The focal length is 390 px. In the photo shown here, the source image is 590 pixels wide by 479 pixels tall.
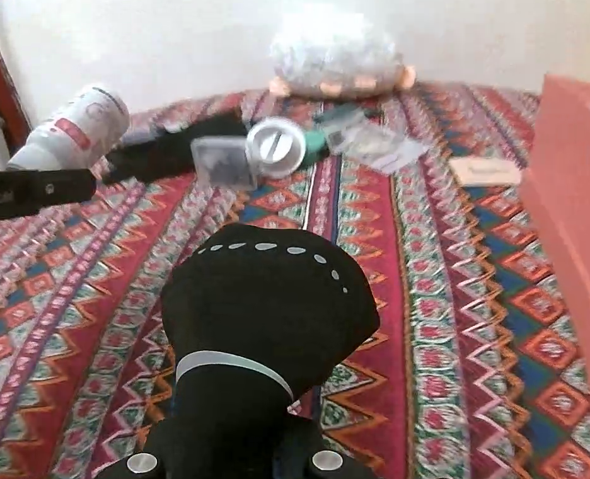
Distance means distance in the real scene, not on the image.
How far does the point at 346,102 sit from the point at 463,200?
256 millimetres

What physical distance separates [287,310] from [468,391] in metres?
0.138

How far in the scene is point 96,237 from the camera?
0.341m

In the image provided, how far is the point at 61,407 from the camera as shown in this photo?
0.636 feet

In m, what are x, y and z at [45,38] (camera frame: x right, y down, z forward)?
(-0.499, -0.453, 0.621)

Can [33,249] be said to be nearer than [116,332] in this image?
No

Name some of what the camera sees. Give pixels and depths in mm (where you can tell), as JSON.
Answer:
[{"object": "clear plastic case", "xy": [224, 162]}, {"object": "round silver tin", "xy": [278, 149], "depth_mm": 348}]

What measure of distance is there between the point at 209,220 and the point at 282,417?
253mm

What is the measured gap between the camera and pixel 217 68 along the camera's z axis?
2.162 feet

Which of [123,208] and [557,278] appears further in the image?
[123,208]

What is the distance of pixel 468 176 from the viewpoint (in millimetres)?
355

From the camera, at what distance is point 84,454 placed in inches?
6.61

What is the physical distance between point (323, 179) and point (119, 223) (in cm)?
20.3

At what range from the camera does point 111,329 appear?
0.797 ft

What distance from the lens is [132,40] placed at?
24.82 inches

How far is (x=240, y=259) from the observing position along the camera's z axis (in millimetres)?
119

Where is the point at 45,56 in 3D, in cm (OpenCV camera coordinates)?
(-51.1, -41.9, 64.5)

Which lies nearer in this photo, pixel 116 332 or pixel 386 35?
pixel 116 332
